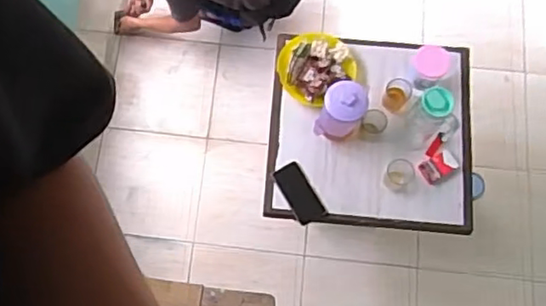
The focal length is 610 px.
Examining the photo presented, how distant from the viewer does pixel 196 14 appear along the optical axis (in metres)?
2.16

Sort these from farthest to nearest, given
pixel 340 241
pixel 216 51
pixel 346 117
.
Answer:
pixel 216 51 → pixel 340 241 → pixel 346 117

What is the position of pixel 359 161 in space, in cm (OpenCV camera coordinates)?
(22.5, 2.3, 160.8)

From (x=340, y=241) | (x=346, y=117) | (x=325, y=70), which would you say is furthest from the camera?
(x=340, y=241)

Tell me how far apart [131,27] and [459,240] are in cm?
145.0

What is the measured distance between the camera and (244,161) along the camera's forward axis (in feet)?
7.42

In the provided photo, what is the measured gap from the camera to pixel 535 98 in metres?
2.42

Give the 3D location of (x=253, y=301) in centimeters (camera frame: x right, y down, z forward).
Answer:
(-5.9, 43.4, 178.1)

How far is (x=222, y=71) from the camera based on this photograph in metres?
2.38

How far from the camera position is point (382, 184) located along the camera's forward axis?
1600 millimetres

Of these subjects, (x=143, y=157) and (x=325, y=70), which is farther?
(x=143, y=157)

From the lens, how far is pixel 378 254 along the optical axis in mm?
2171

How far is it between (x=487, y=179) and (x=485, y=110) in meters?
0.28

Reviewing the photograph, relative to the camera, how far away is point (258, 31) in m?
2.33

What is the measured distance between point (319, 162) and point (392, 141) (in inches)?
7.94

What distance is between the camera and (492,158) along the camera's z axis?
7.669 feet

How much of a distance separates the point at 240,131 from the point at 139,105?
1.299ft

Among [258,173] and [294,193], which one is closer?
[294,193]

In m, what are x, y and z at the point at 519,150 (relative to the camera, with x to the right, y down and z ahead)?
(0.930, -0.011, 2.366)

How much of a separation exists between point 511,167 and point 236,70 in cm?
110.4

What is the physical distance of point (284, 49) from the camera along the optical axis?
1691mm

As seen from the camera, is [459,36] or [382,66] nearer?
[382,66]

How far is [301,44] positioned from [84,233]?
4.628ft
